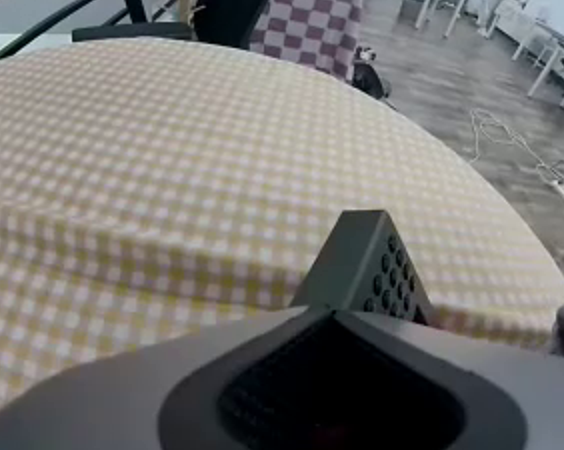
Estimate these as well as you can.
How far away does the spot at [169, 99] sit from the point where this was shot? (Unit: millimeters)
382 millimeters.
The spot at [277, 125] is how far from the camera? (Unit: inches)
15.3 inches.
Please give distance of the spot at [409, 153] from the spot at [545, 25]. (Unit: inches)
244.1 inches.
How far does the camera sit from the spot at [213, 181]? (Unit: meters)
0.317 meters.
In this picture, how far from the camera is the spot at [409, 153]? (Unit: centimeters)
41.1 centimeters.
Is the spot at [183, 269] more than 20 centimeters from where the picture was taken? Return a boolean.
True
